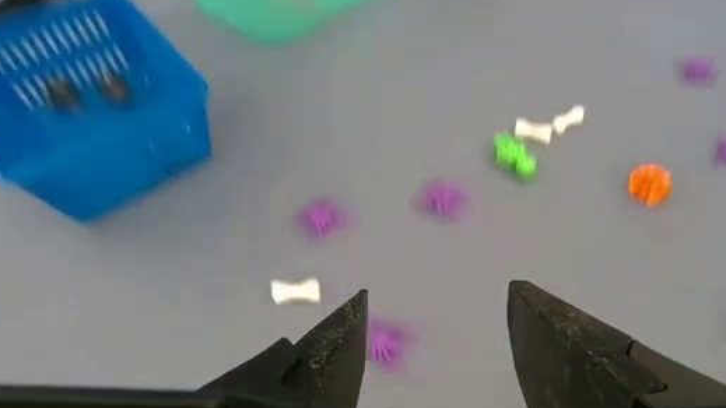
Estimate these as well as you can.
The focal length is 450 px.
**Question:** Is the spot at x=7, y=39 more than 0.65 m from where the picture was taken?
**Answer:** nope

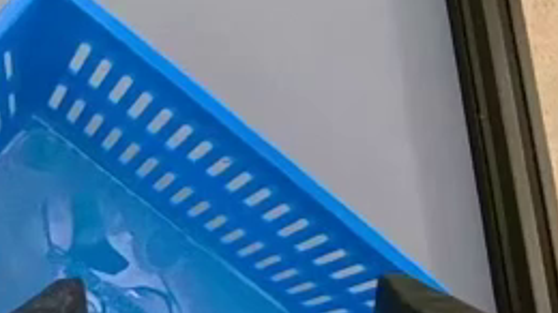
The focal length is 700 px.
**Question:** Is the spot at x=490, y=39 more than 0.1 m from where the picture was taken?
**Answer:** yep

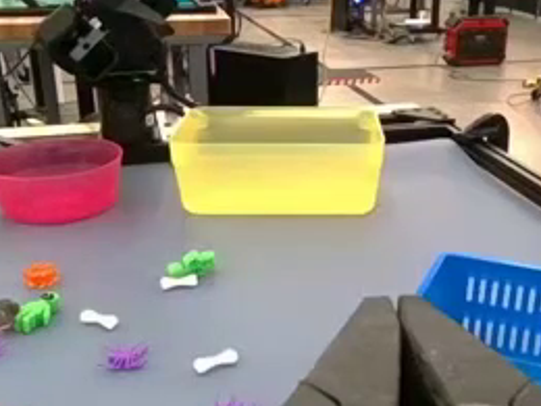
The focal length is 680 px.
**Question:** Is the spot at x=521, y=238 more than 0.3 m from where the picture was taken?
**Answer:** yep

